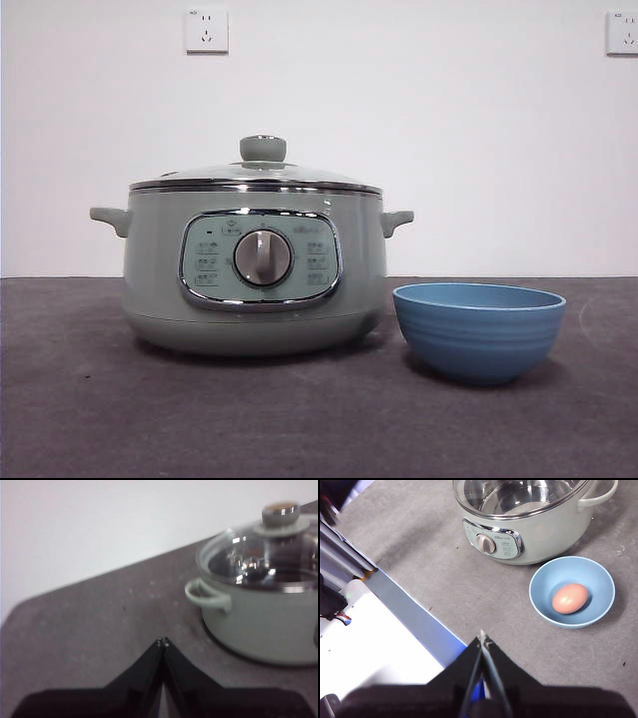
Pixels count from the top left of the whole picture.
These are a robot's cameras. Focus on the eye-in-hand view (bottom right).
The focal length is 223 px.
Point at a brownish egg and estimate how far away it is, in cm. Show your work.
Position in the image: (569, 598)
Endpoints: (554, 609), (585, 587)
Apparent size = √((585 − 554)² + (609 − 587)²) = 38 px
True size ≈ 5.8 cm
Depth = focal length × true size ÷ apparent size = 223 × 5.8 ÷ 38 = 34.0 cm
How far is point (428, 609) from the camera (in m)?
0.458
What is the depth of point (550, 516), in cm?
32.3
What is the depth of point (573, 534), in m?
0.378
